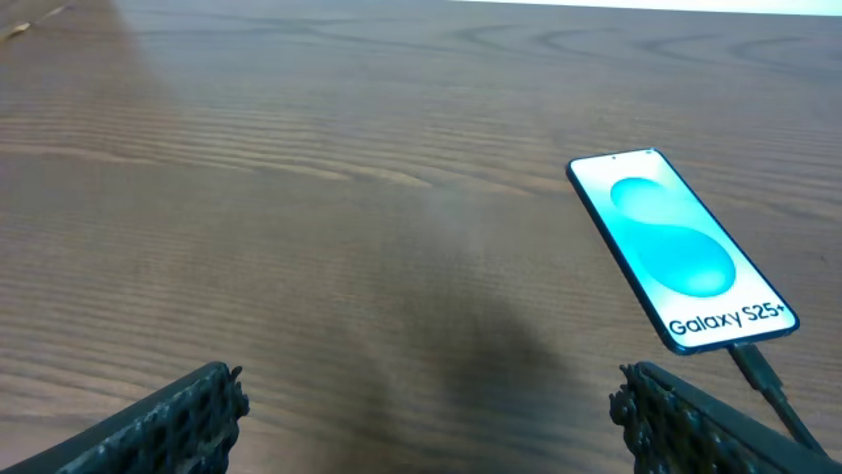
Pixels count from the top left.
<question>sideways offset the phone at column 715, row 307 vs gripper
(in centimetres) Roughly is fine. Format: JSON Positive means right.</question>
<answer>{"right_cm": 16}</answer>
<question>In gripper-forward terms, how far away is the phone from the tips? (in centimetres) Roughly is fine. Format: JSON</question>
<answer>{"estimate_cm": 12}</answer>
